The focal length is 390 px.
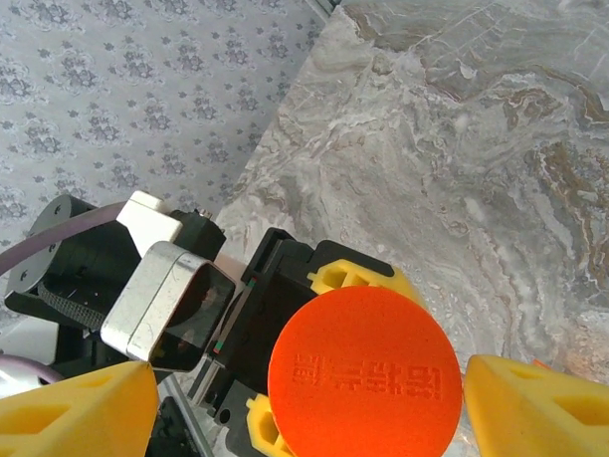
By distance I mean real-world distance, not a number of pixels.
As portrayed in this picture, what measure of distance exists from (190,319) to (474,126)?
15.57 inches

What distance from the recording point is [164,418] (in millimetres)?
620

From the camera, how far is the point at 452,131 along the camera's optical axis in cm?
45.1

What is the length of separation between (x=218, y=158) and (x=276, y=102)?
0.538 ft

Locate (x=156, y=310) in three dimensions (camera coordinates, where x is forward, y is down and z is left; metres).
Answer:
(0.140, 0.029, 0.053)

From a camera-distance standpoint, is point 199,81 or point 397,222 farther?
point 199,81

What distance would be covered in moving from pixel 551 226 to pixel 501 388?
1.076ft

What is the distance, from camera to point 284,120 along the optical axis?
692 millimetres

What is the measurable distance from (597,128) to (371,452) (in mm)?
386

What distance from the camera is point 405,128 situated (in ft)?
1.640

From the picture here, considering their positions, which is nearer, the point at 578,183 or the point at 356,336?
the point at 356,336

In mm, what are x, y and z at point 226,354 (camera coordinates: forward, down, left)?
(188, 61, 38)

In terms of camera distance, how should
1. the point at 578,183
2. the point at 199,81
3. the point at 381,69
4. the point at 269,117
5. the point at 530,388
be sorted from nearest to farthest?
the point at 530,388 → the point at 578,183 → the point at 381,69 → the point at 199,81 → the point at 269,117

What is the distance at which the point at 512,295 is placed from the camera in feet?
1.148

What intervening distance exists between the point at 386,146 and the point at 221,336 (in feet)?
1.272

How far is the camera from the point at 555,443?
0.061 metres

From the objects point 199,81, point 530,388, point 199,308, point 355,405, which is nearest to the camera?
point 530,388

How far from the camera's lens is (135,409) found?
8.4 centimetres

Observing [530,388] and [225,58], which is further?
[225,58]

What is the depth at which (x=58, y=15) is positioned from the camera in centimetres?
54.2

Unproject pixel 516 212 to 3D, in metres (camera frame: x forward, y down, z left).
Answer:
(0.371, -0.015, -0.205)

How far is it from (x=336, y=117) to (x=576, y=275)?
0.390 m

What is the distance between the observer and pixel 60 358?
0.876 ft
